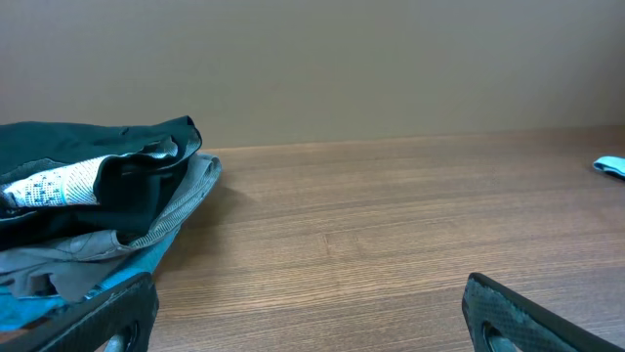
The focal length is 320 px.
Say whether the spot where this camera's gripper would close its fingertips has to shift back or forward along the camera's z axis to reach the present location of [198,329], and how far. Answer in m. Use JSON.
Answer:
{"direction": "forward", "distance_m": 0.180}

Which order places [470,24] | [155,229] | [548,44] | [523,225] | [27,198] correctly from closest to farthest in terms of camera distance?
1. [27,198]
2. [155,229]
3. [523,225]
4. [470,24]
5. [548,44]

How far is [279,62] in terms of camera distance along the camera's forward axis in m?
0.546

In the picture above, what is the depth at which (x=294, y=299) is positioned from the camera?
30.3 cm

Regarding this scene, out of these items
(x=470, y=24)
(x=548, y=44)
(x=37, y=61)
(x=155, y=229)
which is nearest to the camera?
(x=155, y=229)

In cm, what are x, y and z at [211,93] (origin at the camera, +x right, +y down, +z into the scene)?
(-17.8, -14.7, 55.6)

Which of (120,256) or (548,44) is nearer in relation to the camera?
(120,256)

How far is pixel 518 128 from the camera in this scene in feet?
2.275

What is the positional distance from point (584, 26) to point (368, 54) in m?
0.424

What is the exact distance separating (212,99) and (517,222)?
20.06 inches

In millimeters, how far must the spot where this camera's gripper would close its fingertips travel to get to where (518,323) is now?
53

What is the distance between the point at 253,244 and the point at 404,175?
276 millimetres

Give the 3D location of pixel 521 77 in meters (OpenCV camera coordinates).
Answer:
(0.421, -0.200, 0.632)

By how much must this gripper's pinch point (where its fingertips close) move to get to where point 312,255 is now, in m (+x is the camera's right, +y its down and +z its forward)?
(0.000, 0.054, 0.260)

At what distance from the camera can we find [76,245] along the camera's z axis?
239 mm

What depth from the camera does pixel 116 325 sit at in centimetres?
7.6

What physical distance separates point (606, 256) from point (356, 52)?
1.476 ft

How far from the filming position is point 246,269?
0.337 m

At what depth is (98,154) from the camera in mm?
322

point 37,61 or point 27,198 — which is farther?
point 37,61

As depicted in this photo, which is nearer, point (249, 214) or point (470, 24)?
point (249, 214)

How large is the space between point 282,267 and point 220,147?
34.3 centimetres

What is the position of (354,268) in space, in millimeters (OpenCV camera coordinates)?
(45, 98, 339)

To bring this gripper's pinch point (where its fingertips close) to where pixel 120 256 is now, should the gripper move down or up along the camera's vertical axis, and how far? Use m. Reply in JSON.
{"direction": "down", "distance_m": 0.034}

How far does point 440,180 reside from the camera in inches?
19.87

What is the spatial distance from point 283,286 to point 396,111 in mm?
438

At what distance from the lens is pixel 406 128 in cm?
65.1
